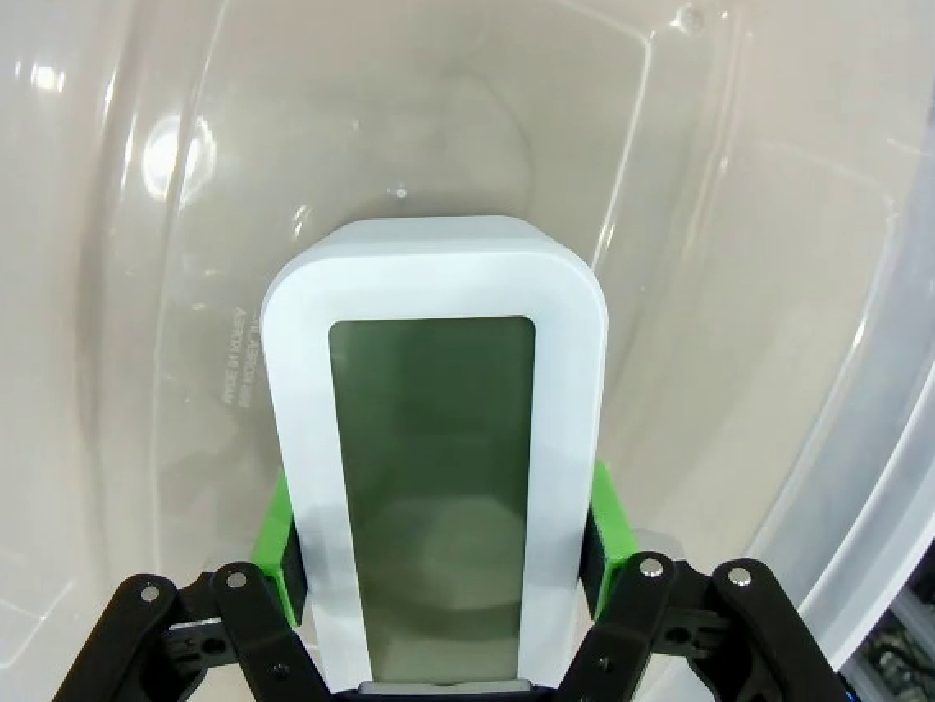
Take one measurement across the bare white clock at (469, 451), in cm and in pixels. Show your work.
Actual size ≈ 6.0 cm
Edge pixels: (284, 456), (594, 449)
Apparent size = √((594 − 284)² + (456 − 449)²) = 310 px
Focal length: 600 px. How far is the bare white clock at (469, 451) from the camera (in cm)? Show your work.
Depth = focal length × actual size / apparent size = 600 × 6.0 / 310 = 11.6 cm
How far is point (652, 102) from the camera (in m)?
0.150
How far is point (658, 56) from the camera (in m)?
0.146
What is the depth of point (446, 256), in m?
0.100
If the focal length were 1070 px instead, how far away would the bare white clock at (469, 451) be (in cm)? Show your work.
Depth = focal length × actual size / apparent size = 1070 × 6.0 / 310 = 20.7 cm
